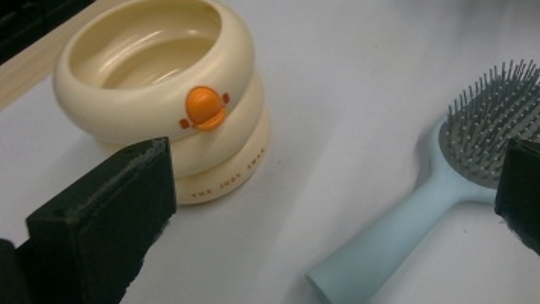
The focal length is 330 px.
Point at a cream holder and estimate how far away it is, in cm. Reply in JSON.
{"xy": [172, 87], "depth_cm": 14.7}
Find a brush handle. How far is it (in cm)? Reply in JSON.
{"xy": [347, 277], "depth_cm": 16.2}
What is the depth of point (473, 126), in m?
0.208
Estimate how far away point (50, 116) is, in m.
0.276
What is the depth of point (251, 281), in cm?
18.8
